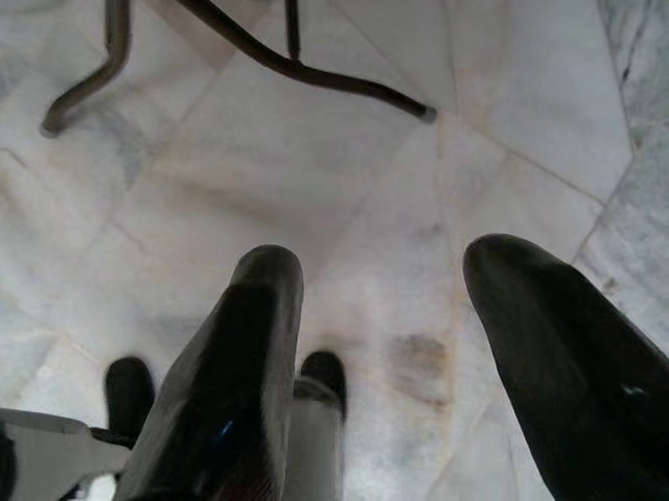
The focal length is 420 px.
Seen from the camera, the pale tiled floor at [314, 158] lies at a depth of 663mm.
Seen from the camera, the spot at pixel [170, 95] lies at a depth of 687mm.
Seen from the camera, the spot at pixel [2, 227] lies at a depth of 670mm.
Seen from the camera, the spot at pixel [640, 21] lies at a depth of 684mm.
